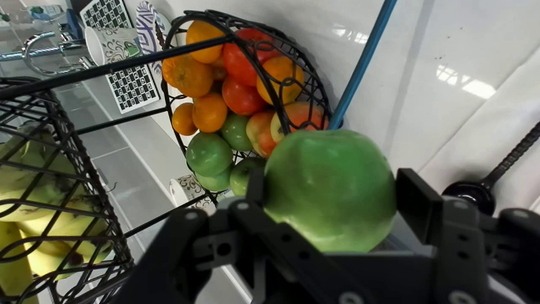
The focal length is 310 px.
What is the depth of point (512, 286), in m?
0.11
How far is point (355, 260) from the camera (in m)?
0.09
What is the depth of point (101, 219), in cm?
23.7
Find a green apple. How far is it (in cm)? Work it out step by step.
Position in the image: (209, 152)
Opposite edges: (192, 138), (223, 170)
Span in the image = √((223 − 192)² + (170 − 138)²) = 45 px
Actual span ≈ 6.5 cm
Distance = focal length × actual span ÷ span in the image = 310 × 6.5 ÷ 45 = 44.8 cm
